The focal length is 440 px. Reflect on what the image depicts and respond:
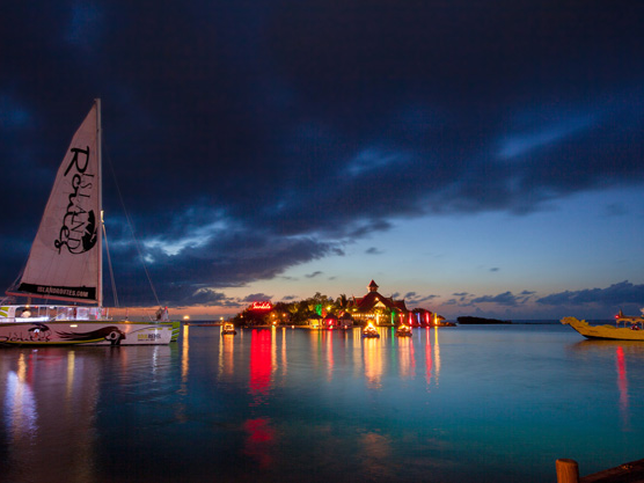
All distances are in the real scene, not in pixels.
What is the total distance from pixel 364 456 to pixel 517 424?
7853 mm

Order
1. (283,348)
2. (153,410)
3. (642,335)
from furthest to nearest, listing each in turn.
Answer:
(642,335) > (283,348) > (153,410)

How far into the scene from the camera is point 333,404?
19729mm

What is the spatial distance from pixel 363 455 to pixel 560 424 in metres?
9.51

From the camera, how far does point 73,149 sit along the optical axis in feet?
137

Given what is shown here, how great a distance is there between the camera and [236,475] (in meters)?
10.4

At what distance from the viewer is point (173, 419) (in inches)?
641

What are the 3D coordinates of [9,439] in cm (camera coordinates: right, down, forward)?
(-925, 588, 1312)

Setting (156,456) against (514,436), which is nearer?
(156,456)

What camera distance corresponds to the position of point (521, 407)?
20.2 m

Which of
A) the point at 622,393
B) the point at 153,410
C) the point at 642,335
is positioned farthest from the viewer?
the point at 642,335

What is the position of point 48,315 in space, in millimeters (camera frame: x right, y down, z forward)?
(-27421, 7441, 44297)

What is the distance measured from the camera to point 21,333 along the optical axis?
42241mm

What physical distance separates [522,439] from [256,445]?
8.74 meters

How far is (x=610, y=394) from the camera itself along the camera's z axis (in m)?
24.5

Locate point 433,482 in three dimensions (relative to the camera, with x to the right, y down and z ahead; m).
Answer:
(2.62, 5.66, 10.34)

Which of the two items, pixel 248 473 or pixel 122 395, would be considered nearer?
pixel 248 473

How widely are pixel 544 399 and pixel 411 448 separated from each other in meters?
13.3

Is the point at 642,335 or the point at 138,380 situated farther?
the point at 642,335

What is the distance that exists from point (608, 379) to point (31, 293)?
1871 inches

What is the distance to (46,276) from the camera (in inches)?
1605

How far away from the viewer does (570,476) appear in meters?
5.95

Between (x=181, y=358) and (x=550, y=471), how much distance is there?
120 ft
